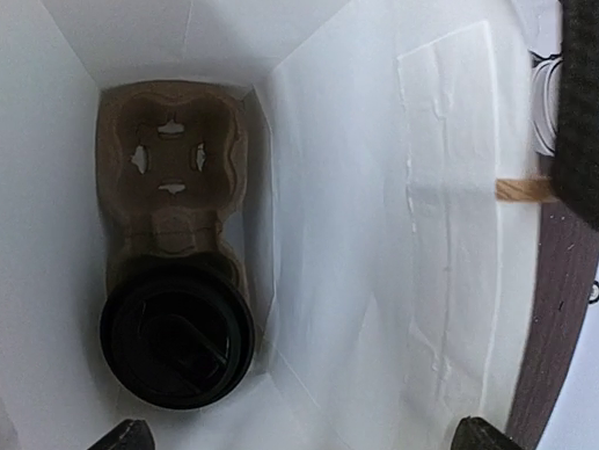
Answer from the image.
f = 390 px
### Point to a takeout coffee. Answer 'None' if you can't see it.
(177, 339)

